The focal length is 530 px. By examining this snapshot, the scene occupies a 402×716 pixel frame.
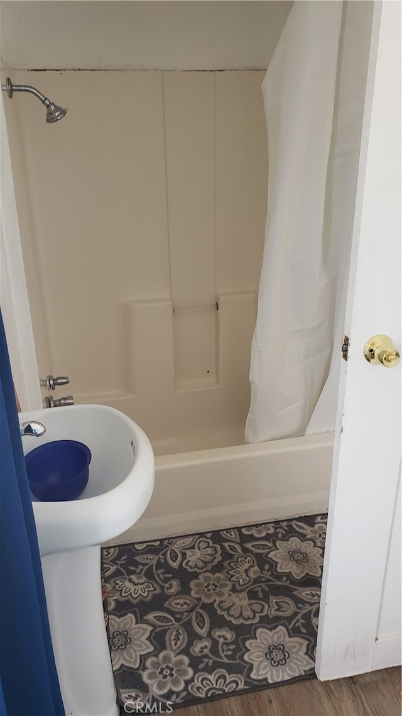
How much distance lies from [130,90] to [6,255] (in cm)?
108

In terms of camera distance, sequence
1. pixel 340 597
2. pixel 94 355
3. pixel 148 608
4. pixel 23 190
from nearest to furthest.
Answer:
pixel 340 597 < pixel 148 608 < pixel 23 190 < pixel 94 355

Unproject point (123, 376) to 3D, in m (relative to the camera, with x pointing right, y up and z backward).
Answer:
(-0.36, -0.08, -2.44)

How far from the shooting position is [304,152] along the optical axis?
162 cm

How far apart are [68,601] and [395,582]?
2.62ft

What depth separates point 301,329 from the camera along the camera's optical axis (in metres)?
1.86

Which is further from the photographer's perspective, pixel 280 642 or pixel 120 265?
pixel 120 265

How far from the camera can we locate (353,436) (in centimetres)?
115

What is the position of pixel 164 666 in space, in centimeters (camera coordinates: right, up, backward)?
(-10, -85, -144)

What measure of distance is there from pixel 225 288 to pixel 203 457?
0.90 m

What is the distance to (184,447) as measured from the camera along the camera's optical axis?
2447 millimetres

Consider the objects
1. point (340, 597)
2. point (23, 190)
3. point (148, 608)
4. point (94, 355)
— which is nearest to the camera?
point (340, 597)

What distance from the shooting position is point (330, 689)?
4.52ft

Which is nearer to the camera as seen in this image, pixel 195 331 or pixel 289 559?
pixel 289 559

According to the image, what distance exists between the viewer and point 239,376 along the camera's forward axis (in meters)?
2.54

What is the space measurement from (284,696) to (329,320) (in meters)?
1.16

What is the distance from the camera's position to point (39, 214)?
2123 millimetres

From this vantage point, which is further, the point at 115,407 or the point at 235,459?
the point at 115,407

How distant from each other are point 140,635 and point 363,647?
0.62 meters

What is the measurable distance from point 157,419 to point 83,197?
104cm

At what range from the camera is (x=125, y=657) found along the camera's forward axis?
4.81ft

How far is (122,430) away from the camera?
123cm

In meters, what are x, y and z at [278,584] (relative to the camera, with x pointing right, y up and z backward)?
(0.25, -0.73, -1.69)
